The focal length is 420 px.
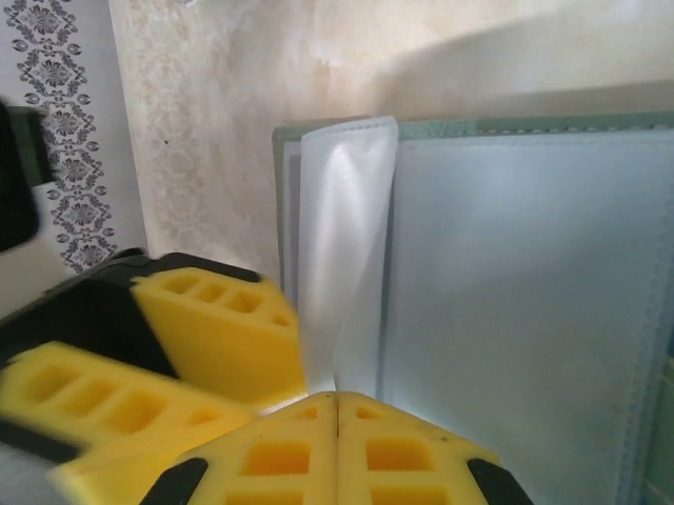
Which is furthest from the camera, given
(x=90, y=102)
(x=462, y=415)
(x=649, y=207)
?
(x=90, y=102)

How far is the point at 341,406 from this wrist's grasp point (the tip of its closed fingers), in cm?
1.3

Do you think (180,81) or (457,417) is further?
(180,81)

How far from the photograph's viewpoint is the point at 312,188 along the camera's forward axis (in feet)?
0.327

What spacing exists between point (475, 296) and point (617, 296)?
0.030 metres

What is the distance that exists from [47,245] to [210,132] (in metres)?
0.439

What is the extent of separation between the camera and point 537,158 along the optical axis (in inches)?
3.11

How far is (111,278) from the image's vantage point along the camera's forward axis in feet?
0.428

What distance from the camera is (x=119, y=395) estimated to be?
91mm

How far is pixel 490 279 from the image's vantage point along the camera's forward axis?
0.092 metres

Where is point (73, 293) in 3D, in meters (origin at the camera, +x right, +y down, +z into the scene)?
(-0.082, 0.011, 0.128)

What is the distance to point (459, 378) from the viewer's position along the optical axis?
4.09 inches

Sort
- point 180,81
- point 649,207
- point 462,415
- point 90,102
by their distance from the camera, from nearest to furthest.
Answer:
point 649,207 → point 462,415 → point 180,81 → point 90,102

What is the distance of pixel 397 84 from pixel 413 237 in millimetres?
40

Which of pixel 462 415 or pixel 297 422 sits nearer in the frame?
pixel 297 422

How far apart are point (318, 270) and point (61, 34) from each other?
59.6cm

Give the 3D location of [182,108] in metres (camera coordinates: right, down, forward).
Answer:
(-0.108, -0.103, 0.287)

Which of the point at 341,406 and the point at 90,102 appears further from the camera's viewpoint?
the point at 90,102

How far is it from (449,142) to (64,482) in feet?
0.339

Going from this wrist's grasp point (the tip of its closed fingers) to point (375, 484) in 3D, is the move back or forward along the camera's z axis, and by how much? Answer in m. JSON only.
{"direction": "back", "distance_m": 0.036}

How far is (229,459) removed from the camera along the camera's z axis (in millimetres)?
64

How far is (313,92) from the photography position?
0.142 metres

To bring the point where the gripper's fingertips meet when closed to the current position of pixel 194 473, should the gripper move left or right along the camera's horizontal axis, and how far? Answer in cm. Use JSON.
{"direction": "left", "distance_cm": 2.1}

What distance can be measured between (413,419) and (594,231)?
4.7cm

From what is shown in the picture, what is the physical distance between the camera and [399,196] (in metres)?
0.110

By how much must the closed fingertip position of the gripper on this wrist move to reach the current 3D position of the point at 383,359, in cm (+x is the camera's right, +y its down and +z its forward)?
(1.3, -0.5, 2.9)

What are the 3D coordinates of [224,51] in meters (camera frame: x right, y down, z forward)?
(-0.056, -0.102, 0.204)
